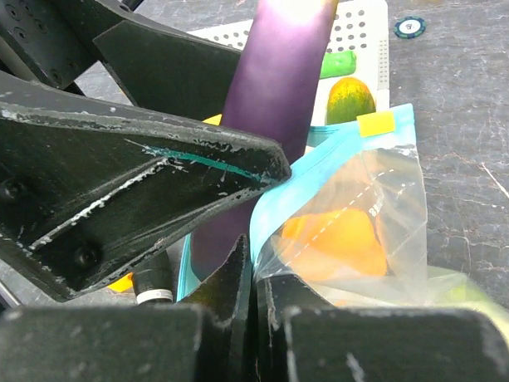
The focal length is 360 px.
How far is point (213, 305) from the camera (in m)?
0.078
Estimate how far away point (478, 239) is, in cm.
33.8
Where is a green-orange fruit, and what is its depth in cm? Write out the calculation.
Position in the image: (352, 103)
Edges: (327, 102), (371, 95)
Apparent size = sqrt((371 - 327)**2 + (102 - 95)**2) = 45 px
Physical size ~ 4.7 cm
Depth = focal length * physical size / apparent size = 360 * 4.7 / 45 = 37.6 cm
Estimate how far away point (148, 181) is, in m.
0.106
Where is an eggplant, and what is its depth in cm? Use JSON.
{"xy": [269, 105], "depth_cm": 14.5}
